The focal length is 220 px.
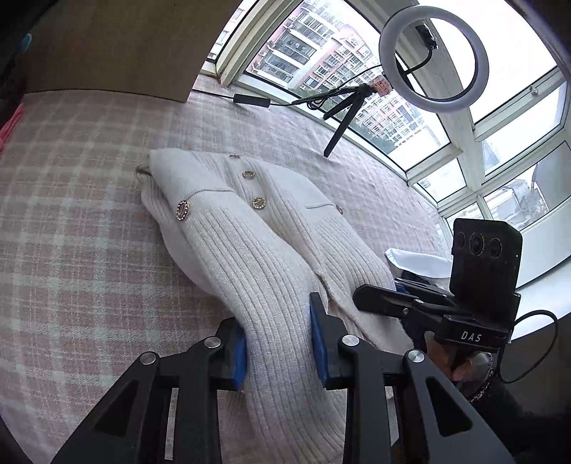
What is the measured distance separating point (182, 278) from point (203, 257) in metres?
0.096

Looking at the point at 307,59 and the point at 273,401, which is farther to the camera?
the point at 307,59

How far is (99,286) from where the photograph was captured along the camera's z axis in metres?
0.137

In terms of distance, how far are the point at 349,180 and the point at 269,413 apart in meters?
0.500

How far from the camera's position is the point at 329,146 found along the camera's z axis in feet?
1.468

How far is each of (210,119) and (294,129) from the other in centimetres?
21.0

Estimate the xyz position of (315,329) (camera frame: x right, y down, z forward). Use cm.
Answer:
(1.5, 4.2, 9.4)

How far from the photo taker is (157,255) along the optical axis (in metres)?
0.184

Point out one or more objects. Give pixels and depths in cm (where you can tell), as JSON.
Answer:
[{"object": "cardigan", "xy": [250, 257], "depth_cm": 11.6}, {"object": "rough woven pink-checked cloth", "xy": [89, 214]}]

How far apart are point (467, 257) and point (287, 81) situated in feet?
1.746

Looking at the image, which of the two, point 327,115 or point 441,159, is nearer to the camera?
point 327,115

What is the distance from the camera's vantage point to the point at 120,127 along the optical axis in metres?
0.201

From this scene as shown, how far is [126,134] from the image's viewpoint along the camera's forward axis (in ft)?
0.667

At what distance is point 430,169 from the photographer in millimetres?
819

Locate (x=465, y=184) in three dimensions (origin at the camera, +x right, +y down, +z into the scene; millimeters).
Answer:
(1298, -383, 1114)

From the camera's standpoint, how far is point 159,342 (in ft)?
0.501

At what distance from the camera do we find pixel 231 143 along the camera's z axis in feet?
1.010

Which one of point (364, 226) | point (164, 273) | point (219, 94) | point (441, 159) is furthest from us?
point (441, 159)
